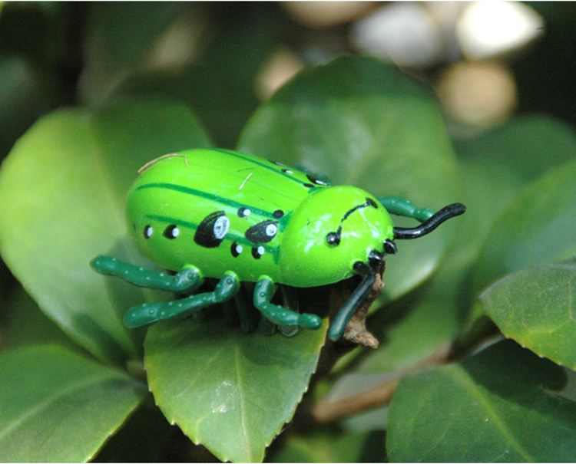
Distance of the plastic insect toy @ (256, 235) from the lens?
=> 15.2 cm
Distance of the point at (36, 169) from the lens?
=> 18.7 cm
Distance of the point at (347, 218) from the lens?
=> 15.0 cm
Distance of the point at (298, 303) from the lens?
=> 16.3 cm
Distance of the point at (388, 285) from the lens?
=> 18.5 cm
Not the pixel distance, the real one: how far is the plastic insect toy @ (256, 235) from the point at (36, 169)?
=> 5.9 cm
